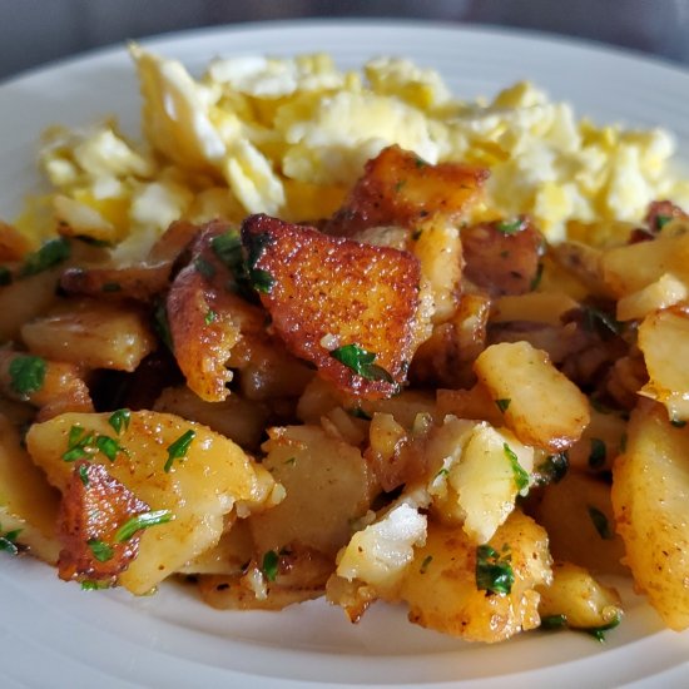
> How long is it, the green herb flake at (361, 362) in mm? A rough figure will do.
12
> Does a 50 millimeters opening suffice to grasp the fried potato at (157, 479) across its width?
Yes
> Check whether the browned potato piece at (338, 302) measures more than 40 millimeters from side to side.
No
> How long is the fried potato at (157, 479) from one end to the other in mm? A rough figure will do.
42
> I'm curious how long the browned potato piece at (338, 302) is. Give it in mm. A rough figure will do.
40
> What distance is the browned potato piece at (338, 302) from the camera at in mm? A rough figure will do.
251
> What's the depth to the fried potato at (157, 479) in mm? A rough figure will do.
234
